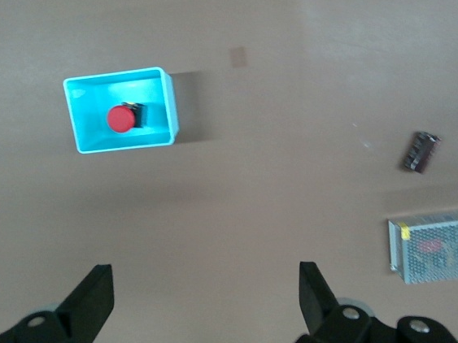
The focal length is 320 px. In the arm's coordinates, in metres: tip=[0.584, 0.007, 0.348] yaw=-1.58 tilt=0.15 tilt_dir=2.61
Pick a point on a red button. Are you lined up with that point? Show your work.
Red button: pixel (121, 117)
Going straight down, the gripper lands at: (238, 141)
Offset right in the image ~ -0.156 m
Offset up in the image ~ 0.051 m
Image right, in the arm's axes = (cos(yaw), sin(yaw)) = (cos(-1.58), sin(-1.58)) = (-0.009, -1.000)
Image up, in the arm's axes = (-sin(yaw), cos(yaw)) = (1.000, -0.009)
Move = offset right * image right + offset up * image up = -0.156 * (-0.009, -1.000) + 0.051 * (1.000, -0.009) = (0.052, 0.156) m
New position = tip + move = (0.584, 0.007) + (0.052, 0.156) = (0.636, 0.163) m
Distance to move = sqrt(0.052**2 + 0.156**2) = 0.164 m
Lined up (within 0.02 m)? 0.164 >= 0.02, so no
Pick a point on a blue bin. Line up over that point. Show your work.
Blue bin: pixel (92, 95)
Going straight down, the gripper lands at: (238, 141)
Offset right in the image ~ -0.232 m
Offset up in the image ~ 0.079 m
Image right, in the arm's axes = (cos(yaw), sin(yaw)) = (cos(-1.58), sin(-1.58)) = (-0.009, -1.000)
Image up, in the arm's axes = (-sin(yaw), cos(yaw)) = (1.000, -0.009)
Move = offset right * image right + offset up * image up = -0.232 * (-0.009, -1.000) + 0.079 * (1.000, -0.009) = (0.081, 0.231) m
New position = tip + move = (0.584, 0.007) + (0.081, 0.231) = (0.665, 0.238) m
Distance to move = sqrt(0.081**2 + 0.231**2) = 0.245 m
Lined up to begin with (within 0.02 m)? 0.245 >= 0.02, so no
